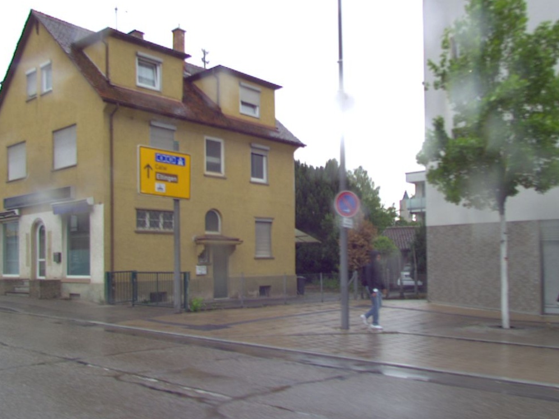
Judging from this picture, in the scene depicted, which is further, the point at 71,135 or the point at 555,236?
the point at 71,135

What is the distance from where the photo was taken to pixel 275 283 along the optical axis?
24.8 m

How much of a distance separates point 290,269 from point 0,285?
39.6 feet

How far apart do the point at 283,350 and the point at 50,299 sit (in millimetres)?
10240

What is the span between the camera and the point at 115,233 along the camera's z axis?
18885 mm

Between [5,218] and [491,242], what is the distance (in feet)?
61.5

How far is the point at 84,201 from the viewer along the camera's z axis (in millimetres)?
19285

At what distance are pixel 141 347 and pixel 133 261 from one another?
9.47ft

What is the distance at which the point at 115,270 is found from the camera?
1875 cm

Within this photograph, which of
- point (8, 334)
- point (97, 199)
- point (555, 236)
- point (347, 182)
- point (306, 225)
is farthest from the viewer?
point (347, 182)

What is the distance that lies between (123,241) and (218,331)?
25.8 ft

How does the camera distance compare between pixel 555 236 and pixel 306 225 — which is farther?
pixel 306 225

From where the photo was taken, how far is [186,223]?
21197 mm

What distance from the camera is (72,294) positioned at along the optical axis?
64.1ft

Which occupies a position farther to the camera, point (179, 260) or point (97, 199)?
point (179, 260)

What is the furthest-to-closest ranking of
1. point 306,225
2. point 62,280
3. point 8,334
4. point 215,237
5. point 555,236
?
point 306,225, point 215,237, point 62,280, point 555,236, point 8,334

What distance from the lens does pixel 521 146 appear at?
1204 centimetres

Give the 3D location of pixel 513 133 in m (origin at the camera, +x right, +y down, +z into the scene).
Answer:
(4.78, -1.50, 11.57)

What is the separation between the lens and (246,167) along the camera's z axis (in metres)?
24.0

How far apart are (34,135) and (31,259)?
4.70 meters

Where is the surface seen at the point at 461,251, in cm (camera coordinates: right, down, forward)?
(600, 137, 1839)

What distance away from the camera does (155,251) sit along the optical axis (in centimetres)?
2004

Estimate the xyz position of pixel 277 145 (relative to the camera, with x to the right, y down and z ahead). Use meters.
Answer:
(-0.09, -2.76, 25.09)
